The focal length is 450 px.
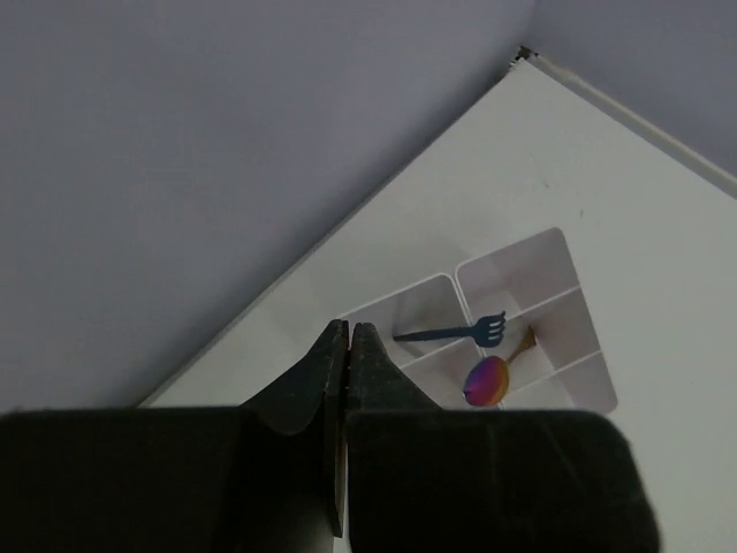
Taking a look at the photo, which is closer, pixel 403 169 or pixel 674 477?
pixel 674 477

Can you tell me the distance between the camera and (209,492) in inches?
1.25

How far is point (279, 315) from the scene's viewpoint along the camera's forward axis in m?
0.461

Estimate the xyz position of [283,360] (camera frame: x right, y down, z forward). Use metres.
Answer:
(-0.086, 0.075, 0.443)

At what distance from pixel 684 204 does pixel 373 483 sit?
1.970 ft

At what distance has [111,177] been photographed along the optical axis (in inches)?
10.38

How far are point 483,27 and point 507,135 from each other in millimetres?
121

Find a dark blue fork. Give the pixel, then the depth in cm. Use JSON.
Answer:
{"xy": [456, 335], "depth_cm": 34.1}

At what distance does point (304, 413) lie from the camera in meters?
0.077

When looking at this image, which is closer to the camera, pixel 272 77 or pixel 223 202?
pixel 272 77

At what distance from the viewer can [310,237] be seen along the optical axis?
0.511 m

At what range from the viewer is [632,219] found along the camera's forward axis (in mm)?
498

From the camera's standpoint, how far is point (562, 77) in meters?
0.579

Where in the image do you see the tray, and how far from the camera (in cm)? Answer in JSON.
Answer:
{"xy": [551, 267], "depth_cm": 37.4}

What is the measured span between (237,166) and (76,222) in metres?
0.117

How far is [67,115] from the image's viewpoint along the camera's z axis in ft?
0.726

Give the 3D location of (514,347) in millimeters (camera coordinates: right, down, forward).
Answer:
(140, 63, 444)

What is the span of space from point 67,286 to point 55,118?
4.86 inches

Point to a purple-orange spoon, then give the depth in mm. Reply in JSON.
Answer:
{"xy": [488, 379], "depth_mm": 319}
